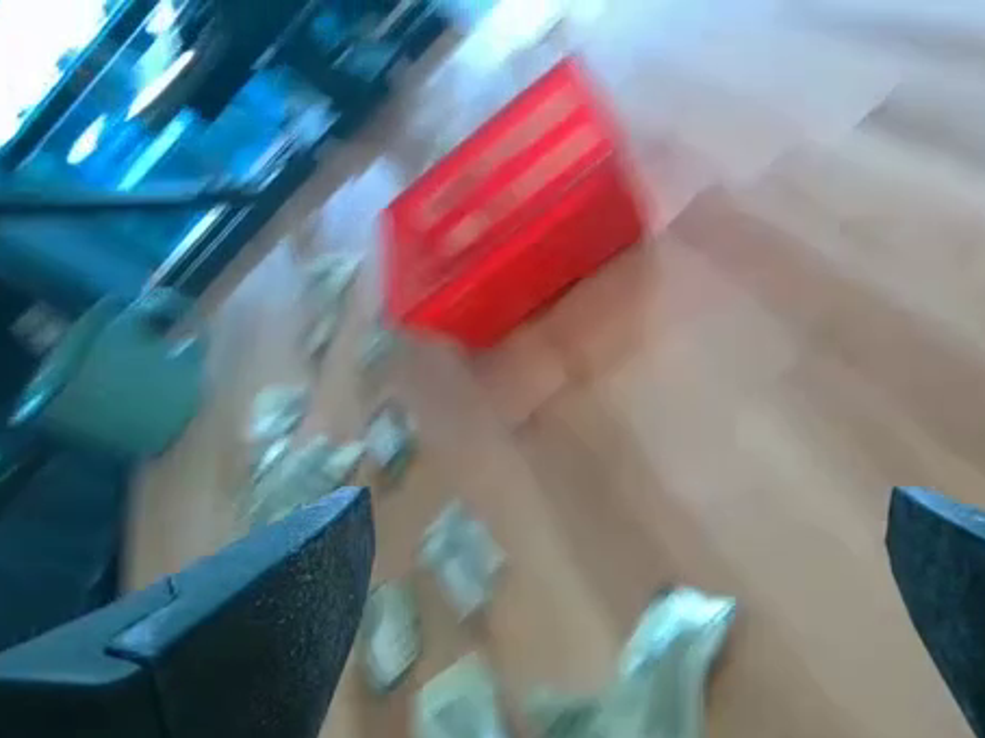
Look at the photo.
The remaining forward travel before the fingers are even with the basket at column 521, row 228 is 10 in.
